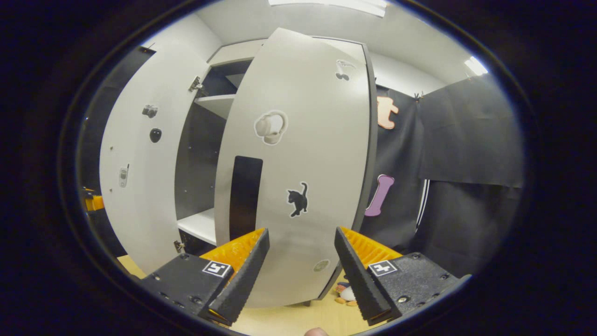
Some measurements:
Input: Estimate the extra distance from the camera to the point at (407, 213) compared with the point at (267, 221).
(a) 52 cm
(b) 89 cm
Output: a
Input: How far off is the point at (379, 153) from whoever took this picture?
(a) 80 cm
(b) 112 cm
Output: a
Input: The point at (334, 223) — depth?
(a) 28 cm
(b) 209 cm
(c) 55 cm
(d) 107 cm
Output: a
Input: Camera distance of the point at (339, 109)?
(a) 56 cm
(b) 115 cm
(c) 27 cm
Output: c
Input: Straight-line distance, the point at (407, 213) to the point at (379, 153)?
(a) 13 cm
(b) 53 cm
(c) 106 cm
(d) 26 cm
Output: b
